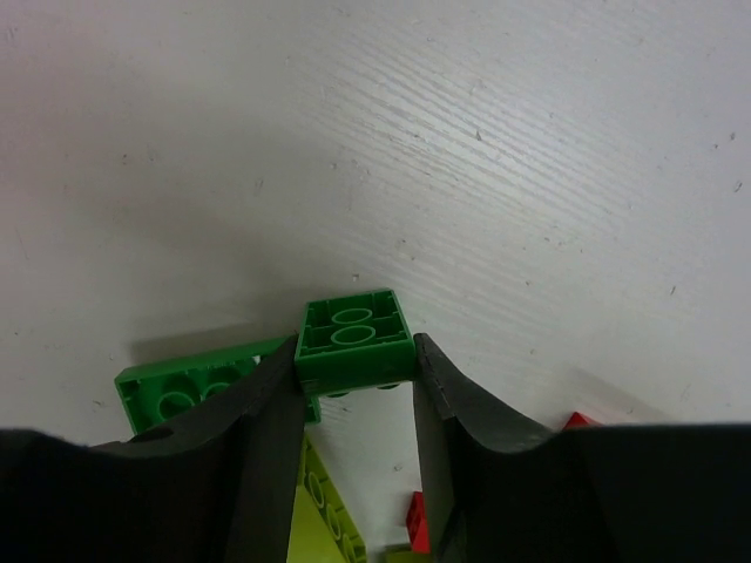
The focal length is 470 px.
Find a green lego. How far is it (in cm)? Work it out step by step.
Pixel: (356, 345)
Endpoints: (295, 353), (410, 334)
Apparent span = sqrt((410 - 295)**2 + (353 - 334)**2) = 117 px
Actual span ~ 3.2 cm
Distance from the camera = focal length * actual span / apparent span = 470 * 3.2 / 117 = 12.9 cm
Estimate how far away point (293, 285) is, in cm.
16.4
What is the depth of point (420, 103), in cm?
15.2
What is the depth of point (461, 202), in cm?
16.2
